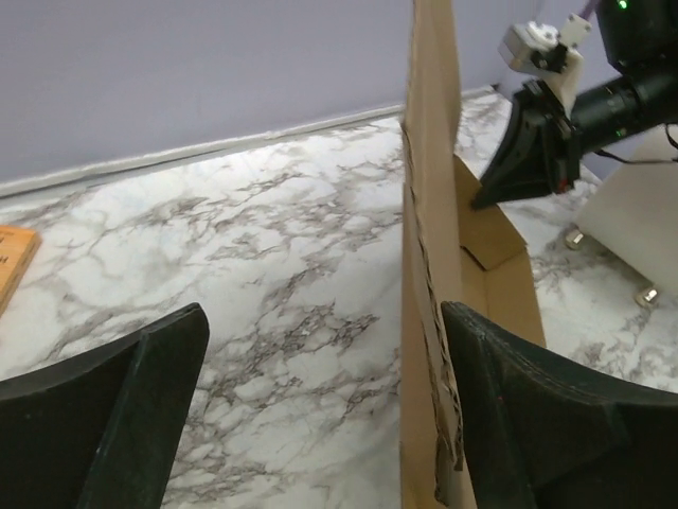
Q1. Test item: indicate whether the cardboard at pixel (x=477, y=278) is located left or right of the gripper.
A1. Right.

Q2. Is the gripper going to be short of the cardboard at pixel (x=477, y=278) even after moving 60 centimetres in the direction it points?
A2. Nope.

